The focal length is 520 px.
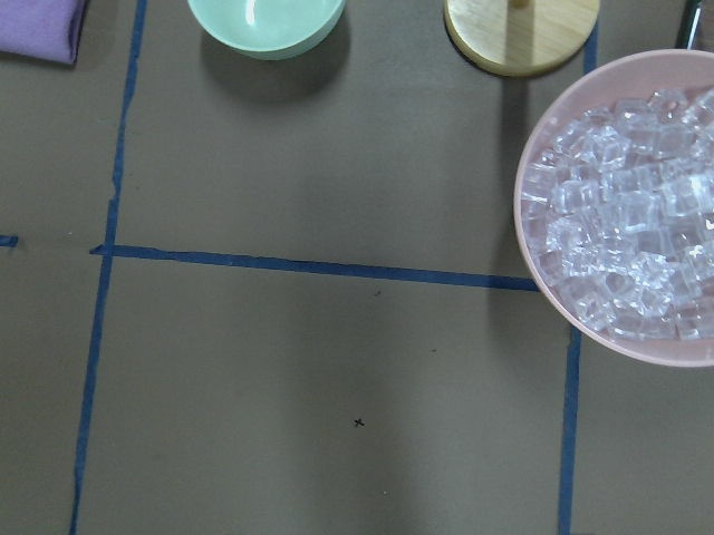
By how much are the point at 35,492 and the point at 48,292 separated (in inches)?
6.84

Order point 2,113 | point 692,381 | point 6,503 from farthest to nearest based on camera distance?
point 2,113
point 6,503
point 692,381

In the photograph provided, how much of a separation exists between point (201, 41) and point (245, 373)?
0.301 m

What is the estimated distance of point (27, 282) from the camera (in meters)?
0.464

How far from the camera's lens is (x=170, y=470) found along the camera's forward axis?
1.431ft

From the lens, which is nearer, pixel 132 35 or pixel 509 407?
pixel 509 407

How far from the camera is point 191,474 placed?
0.434 m

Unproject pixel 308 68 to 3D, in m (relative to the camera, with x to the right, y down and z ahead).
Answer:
(-0.044, -0.174, 0.455)

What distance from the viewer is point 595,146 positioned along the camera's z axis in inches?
14.33

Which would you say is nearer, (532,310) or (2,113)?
(532,310)

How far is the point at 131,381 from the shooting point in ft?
1.464

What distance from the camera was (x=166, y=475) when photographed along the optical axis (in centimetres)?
43.6

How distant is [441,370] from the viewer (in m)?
0.422

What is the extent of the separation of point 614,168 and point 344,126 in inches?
8.53

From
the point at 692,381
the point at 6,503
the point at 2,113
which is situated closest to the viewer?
the point at 692,381

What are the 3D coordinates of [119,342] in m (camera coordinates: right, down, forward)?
(-0.208, 0.067, 0.450)

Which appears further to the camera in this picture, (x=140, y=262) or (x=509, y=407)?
(x=140, y=262)

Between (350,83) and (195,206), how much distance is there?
0.571 feet

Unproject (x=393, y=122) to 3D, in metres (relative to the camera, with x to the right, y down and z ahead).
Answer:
(0.030, -0.124, 0.443)

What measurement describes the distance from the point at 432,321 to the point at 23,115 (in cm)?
42.0

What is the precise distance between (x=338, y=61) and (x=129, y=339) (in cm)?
30.4

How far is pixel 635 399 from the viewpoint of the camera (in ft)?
1.327

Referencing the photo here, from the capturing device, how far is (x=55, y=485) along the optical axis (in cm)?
44.5
